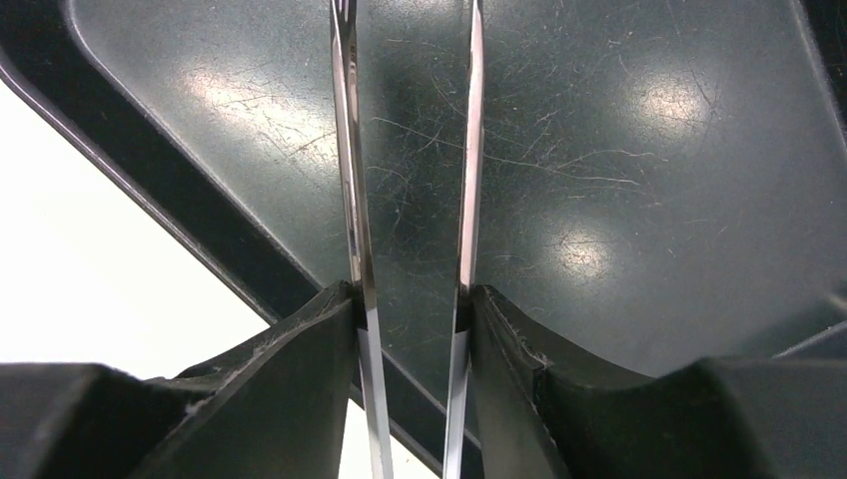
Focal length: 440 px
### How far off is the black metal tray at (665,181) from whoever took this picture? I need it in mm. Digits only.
178

